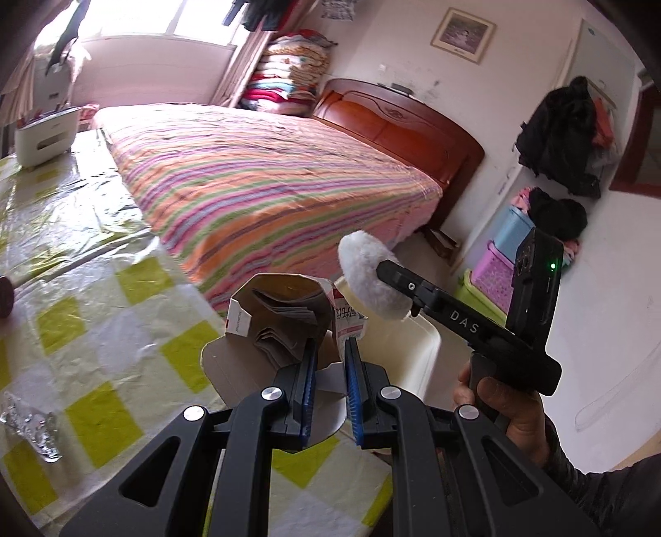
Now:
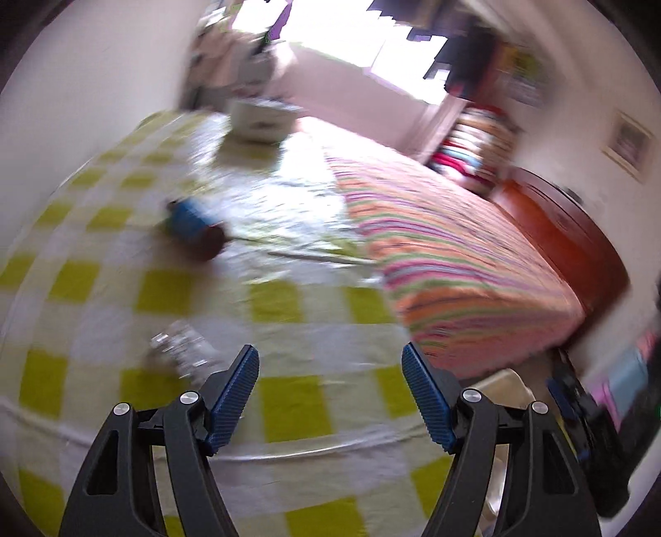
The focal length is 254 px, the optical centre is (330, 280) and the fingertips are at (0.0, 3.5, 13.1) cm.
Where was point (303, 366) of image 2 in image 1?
[94, 377]
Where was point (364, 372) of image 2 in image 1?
[151, 354]
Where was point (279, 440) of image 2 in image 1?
[103, 462]
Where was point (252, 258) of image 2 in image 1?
[37, 291]
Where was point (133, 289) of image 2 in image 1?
out of view
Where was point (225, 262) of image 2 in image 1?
[19, 309]
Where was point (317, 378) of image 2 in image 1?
[110, 384]
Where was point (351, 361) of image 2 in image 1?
[137, 348]
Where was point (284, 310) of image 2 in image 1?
[68, 329]
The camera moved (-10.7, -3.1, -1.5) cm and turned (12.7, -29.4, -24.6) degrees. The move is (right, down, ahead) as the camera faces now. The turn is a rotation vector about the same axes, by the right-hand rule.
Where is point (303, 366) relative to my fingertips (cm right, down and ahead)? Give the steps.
In image 1: (94, 377)
Lens distortion: too large to triangulate
Estimated depth ≈ 21.2 cm
Right of the camera ≈ -2.3 cm
Down from the camera ≈ 7.4 cm
From the fingertips = (right, down, depth) − fingertips = (-2.3, 7.4, 21.2) − (0.0, 3.5, 13.1) = (-2.3, 3.9, 8.1) cm
If I closed now, would that point be between the fingertips? no
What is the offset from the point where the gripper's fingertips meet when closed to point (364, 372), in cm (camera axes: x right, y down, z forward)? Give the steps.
In image 1: (151, 354)
Lens distortion: too large to triangulate
Estimated depth ≈ 23.0 cm
Right of the camera ≈ 3.2 cm
Down from the camera ≈ 8.7 cm
From the fingertips = (right, down, depth) − fingertips = (3.2, 8.7, 23.0) − (0.0, 3.5, 13.1) = (3.2, 5.2, 9.9) cm
If I closed now, would that point be between the fingertips? no
